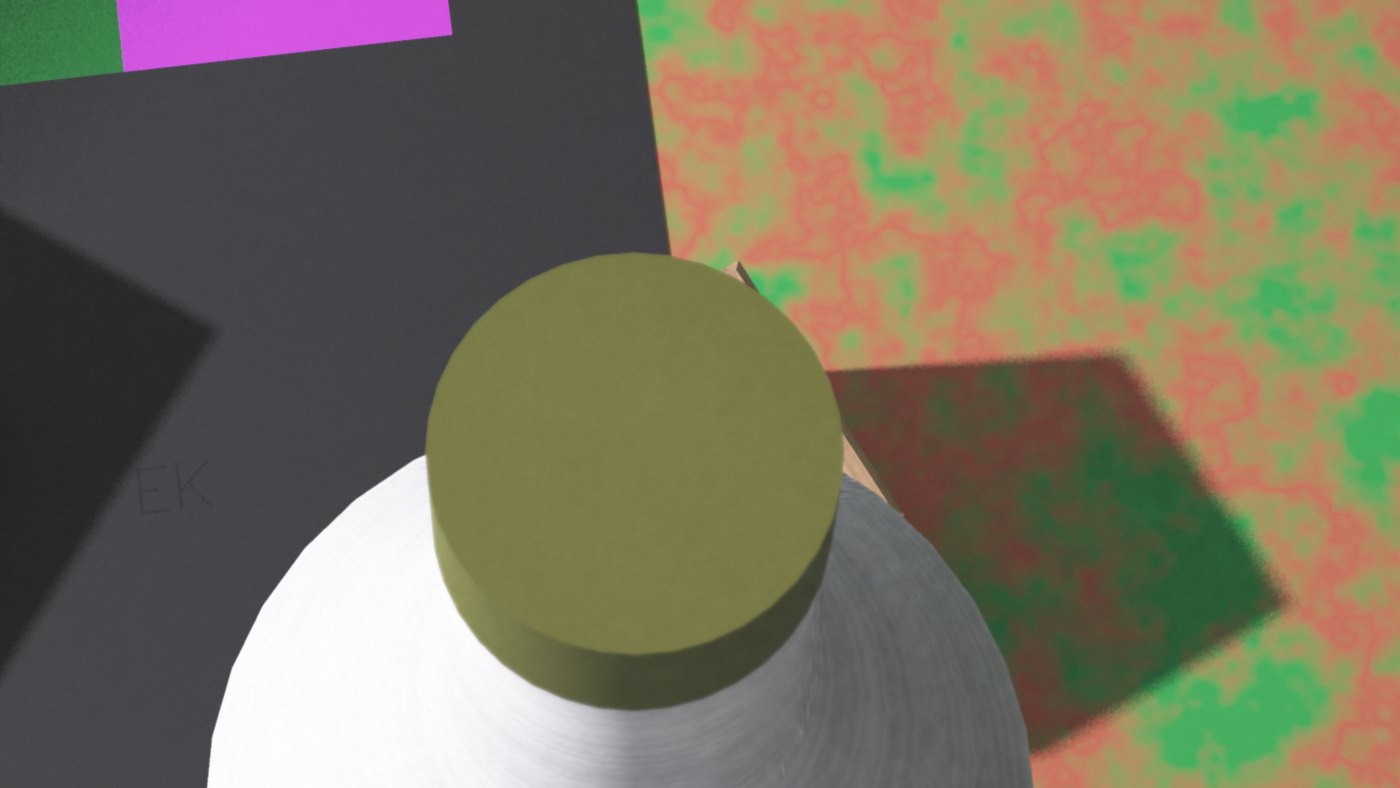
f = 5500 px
[request] What's the camera depth reading for the point at 331,540? Measure in millimeters. Number only.
[reply] 504
[request] Now determine: the point at 170,544 or the point at 453,576, which is farther from the camera?
[reply] point at 170,544
[request] Can you tell me which is farther away, the point at 987,179 or the point at 757,444?
[reply] point at 987,179
